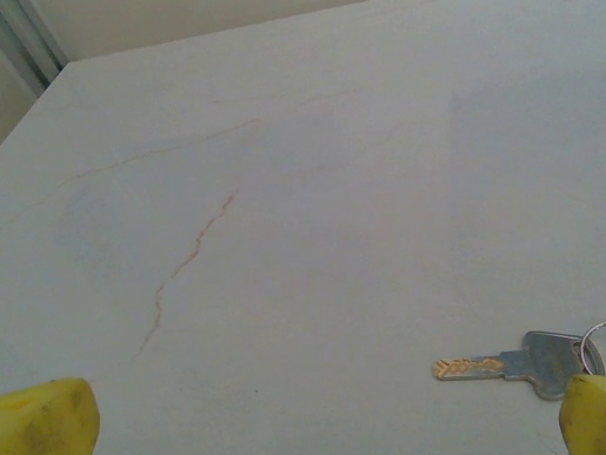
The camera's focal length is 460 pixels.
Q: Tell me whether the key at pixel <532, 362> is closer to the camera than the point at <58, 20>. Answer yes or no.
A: Yes.
